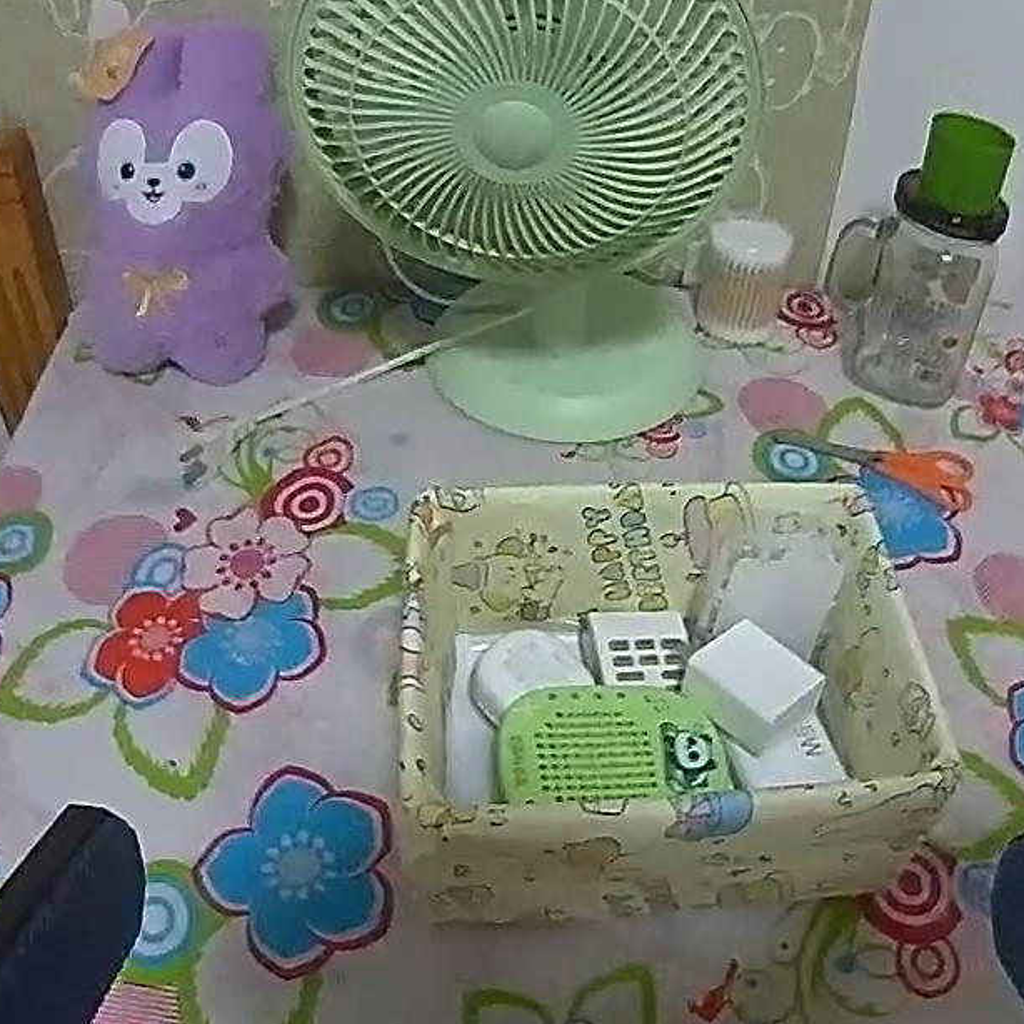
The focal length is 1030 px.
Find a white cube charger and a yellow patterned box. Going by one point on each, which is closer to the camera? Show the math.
White cube charger: pixel (759, 684), depth ~ 40.7 cm
Yellow patterned box: pixel (684, 868), depth ~ 35.3 cm
Compare the depths: 35.3 < 40.7
Closer to the camera: yellow patterned box
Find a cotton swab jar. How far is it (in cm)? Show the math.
Position in the image: (746, 276)
Edge pixels: (732, 344), (748, 217)
Span in pixels = sqrt((748 - 732)**2 + (344 - 217)**2) = 128 px
Actual span ~ 8.7 cm
Depth = focal length * actual span / span in pixels = 1030 * 8.7 / 128 = 70.0 cm
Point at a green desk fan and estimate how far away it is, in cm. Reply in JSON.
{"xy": [526, 142], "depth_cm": 42.2}
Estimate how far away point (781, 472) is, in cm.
59.4
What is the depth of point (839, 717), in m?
0.43
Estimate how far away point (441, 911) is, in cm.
37.3
